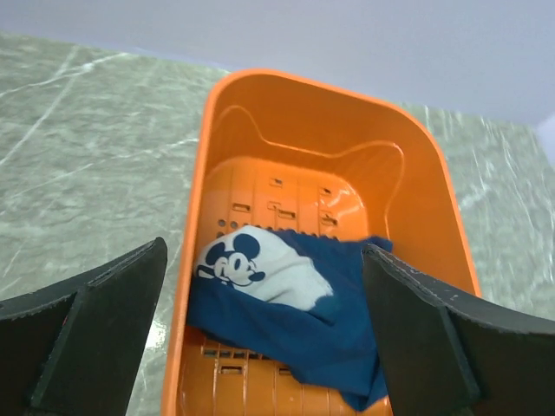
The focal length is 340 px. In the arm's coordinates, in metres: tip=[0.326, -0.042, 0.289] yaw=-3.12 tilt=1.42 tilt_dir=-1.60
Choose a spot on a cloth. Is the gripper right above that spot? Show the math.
Cloth: at (278, 295)
Going straight down, the gripper lands at: (203, 329)
Error right in the picture ≈ 0.065 m
Error up in the picture ≈ 0.034 m
Picture right, in the arm's axes = (cos(yaw), sin(yaw)) = (cos(-3.12), sin(-3.12)) = (-1.000, -0.022)
Picture up, in the arm's axes = (-sin(yaw), cos(yaw)) = (0.022, -1.000)
Move = error right · picture right + error up · picture up = 0.065 · (-1.000, -0.022) + 0.034 · (0.022, -1.000) = (-0.064, -0.035) m
Target = tip + move = (0.326, -0.042) + (-0.064, -0.035) = (0.262, -0.077) m
Length of the move = √((-0.064)² + (-0.035)²) = 0.073 m
Lined up (within 0.02 m)? 0.073 ≥ 0.02, so no
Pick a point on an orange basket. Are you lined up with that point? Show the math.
Orange basket: at (307, 156)
Going straight down, the gripper lands at: (203, 329)
Error right in the picture ≈ 0.118 m
Error up in the picture ≈ 0.248 m
Picture right, in the arm's axes = (cos(yaw), sin(yaw)) = (cos(-3.12), sin(-3.12)) = (-1.000, -0.022)
Picture up, in the arm's axes = (-sin(yaw), cos(yaw)) = (0.022, -1.000)
Move = error right · picture right + error up · picture up = 0.118 · (-1.000, -0.022) + 0.248 · (0.022, -1.000) = (-0.113, -0.251) m
Target = tip + move = (0.326, -0.042) + (-0.113, -0.251) = (0.213, -0.293) m
Length of the move = √((-0.113)² + (-0.251)²) = 0.275 m
Lined up (within 0.02 m)? 0.275 ≥ 0.02, so no
